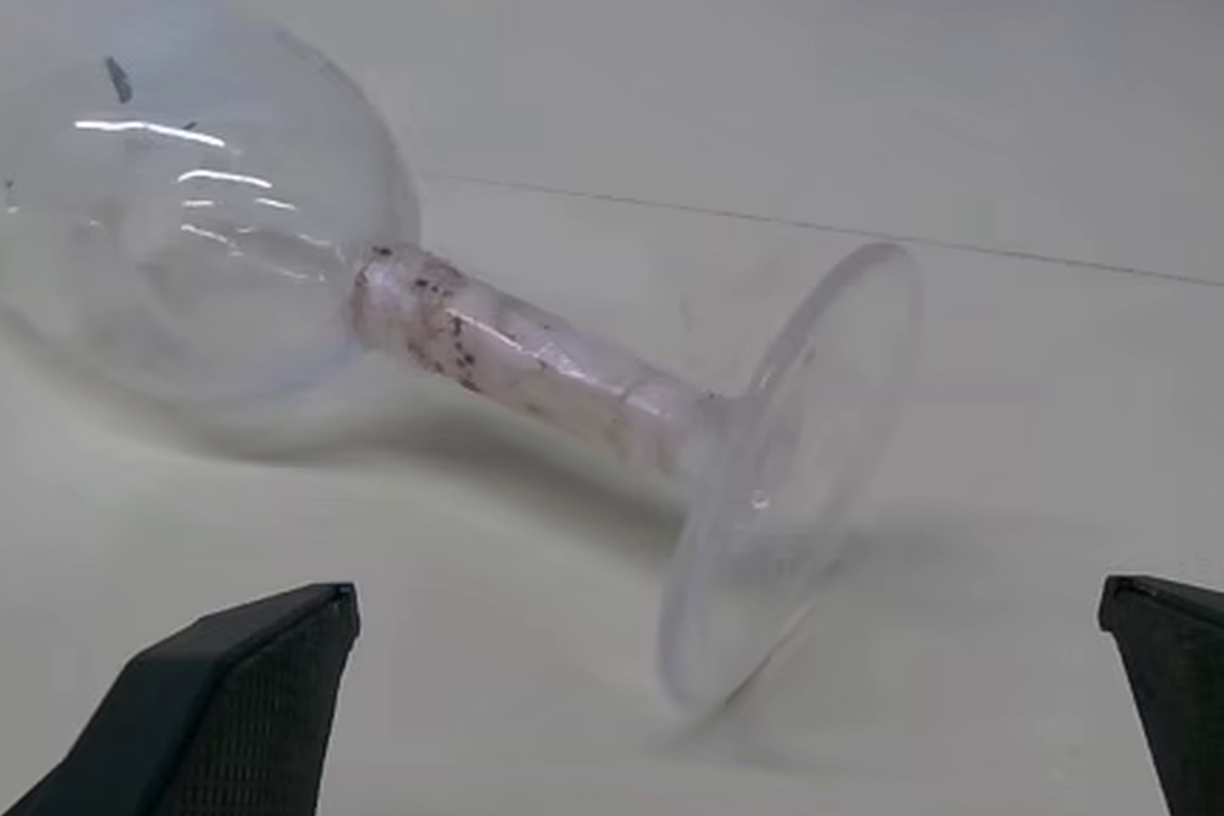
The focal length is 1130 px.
In the real world, how wide is the stem?
Measured across, the stem comes to 0.016 metres.

What distance separates the stem from the camera?
From the viewpoint of this photo, the stem is 0.180 metres away.

